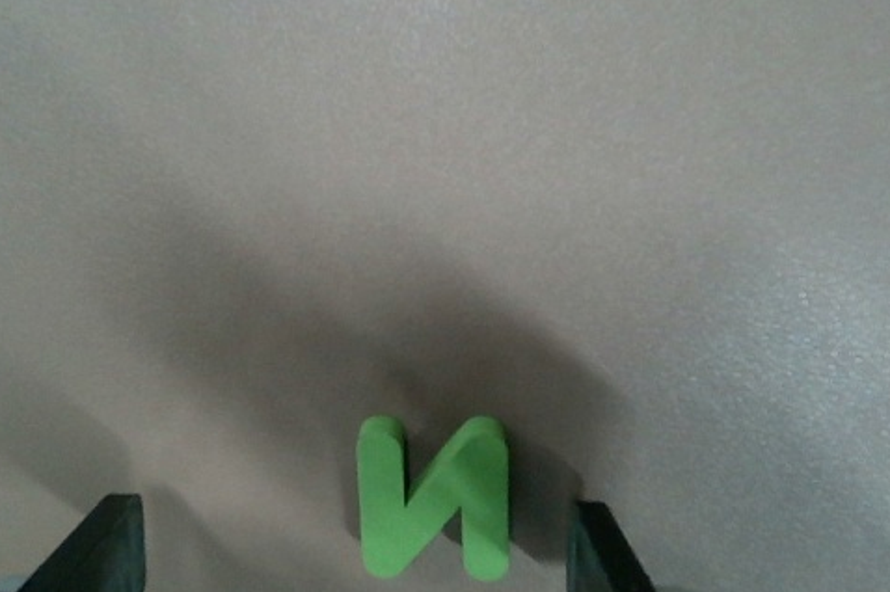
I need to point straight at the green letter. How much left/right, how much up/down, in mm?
Right 10mm and up 12mm.
